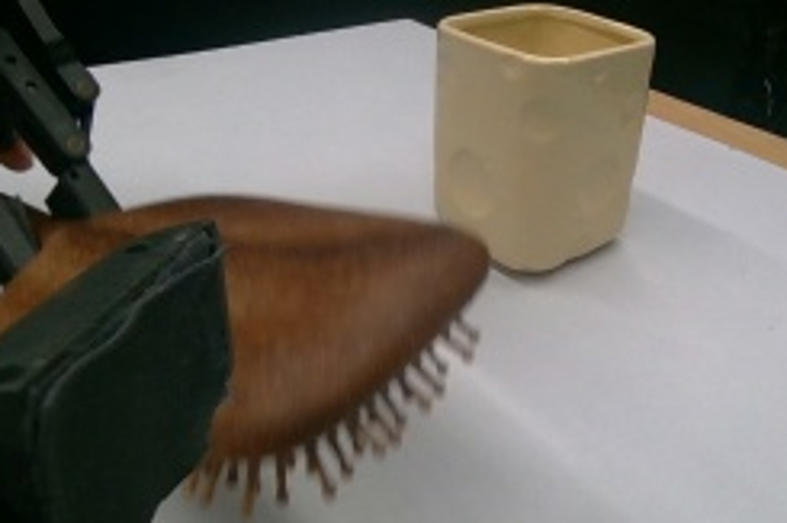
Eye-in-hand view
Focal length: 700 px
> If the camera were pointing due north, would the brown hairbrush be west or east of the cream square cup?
west
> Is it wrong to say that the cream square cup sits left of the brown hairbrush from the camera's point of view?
yes
